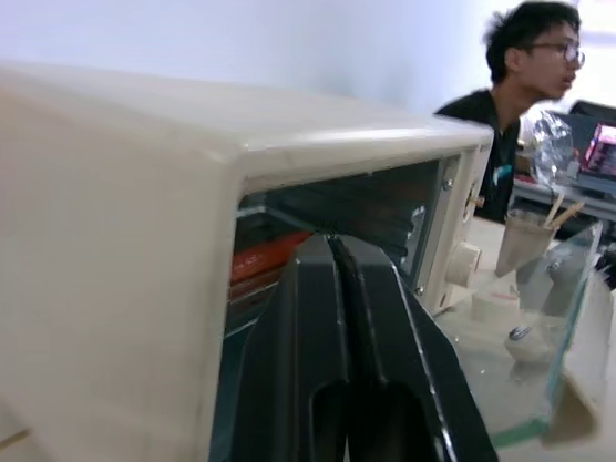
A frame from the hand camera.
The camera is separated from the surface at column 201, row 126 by 4.6 in.
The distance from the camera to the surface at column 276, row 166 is 4.8 in.
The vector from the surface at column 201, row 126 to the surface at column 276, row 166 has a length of 0.9 in.
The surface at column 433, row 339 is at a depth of 2.6 in.
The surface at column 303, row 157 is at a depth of 5.2 in.
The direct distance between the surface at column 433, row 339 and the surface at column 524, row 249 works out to 23.2 in.
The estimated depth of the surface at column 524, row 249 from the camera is 23.1 in.
